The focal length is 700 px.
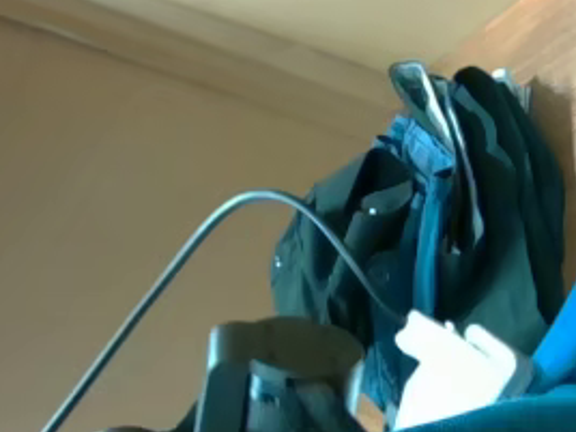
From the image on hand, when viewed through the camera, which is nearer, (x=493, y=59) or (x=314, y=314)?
(x=314, y=314)

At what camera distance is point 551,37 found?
63.9cm

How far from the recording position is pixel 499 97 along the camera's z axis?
58.6 centimetres

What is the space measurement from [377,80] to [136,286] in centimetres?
47.2

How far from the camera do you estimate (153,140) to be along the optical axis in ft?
3.447

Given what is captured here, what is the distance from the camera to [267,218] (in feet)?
3.456

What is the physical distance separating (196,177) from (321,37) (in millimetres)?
273

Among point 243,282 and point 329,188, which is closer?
point 329,188

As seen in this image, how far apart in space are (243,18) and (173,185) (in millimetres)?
261

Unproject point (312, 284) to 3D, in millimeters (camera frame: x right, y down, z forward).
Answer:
(24, 62, 632)

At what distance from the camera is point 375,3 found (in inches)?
33.27

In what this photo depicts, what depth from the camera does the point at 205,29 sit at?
103.0cm

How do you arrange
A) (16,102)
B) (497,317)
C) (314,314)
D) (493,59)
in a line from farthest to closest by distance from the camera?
(16,102)
(493,59)
(314,314)
(497,317)

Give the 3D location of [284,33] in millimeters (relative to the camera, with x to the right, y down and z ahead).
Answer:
(-1, -262, 1012)

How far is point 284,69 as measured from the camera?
1.048 m

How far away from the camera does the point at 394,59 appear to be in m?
1.007

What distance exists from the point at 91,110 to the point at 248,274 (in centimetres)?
32.5

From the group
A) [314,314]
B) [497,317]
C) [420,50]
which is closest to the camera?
[497,317]

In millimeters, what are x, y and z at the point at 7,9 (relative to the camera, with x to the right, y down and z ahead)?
(-382, -285, 1019)

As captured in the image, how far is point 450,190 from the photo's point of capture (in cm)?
52.7

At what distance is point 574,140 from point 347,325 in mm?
244

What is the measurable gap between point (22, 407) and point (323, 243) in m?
0.597

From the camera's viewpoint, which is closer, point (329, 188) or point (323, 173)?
point (329, 188)
